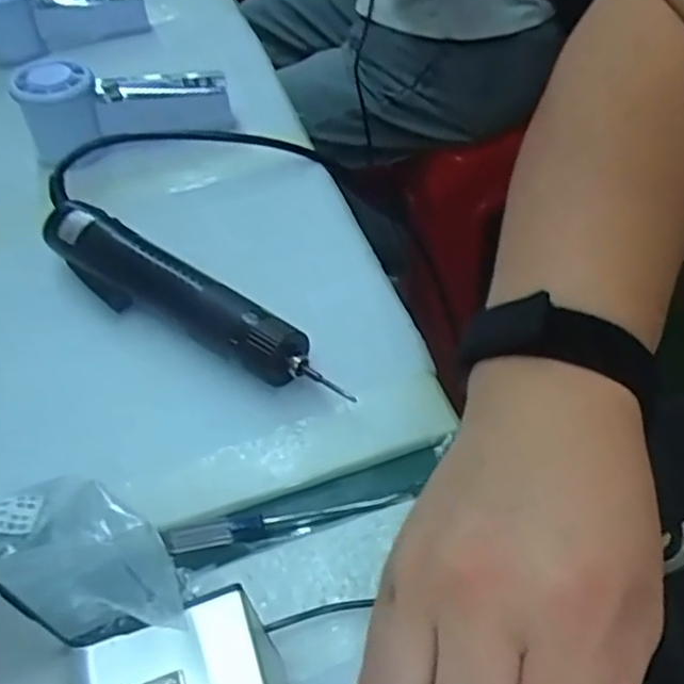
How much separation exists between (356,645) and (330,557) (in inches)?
1.65

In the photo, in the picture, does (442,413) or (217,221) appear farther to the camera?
(217,221)

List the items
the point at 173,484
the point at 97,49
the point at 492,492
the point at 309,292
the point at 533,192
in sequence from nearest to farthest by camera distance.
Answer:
the point at 492,492 → the point at 533,192 → the point at 173,484 → the point at 309,292 → the point at 97,49

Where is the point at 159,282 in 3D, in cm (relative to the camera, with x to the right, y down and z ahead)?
(-10.4, -3.4, 42.0)

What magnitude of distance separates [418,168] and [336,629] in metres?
0.686

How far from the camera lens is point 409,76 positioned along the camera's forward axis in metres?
0.833

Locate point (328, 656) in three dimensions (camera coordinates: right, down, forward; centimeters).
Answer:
(-0.5, 13.1, 29.4)

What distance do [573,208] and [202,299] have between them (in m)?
0.208

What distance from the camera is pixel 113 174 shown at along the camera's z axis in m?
0.533

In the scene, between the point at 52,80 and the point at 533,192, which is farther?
the point at 52,80

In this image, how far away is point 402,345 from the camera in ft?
1.322

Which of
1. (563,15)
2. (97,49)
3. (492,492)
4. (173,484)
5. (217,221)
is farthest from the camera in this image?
(563,15)

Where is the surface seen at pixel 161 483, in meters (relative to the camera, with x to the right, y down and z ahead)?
(-0.092, 0.072, 0.368)

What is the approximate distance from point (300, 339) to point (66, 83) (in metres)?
0.296

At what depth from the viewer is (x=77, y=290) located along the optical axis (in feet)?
1.484

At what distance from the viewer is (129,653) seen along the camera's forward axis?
0.233 meters

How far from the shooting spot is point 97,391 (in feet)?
1.354

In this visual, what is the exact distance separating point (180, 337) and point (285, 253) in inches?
4.77

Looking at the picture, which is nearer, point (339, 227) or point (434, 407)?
point (434, 407)

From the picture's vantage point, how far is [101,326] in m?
0.439

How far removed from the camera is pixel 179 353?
0.415 meters

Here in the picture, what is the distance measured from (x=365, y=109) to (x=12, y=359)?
540mm

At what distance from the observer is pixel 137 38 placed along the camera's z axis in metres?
0.727
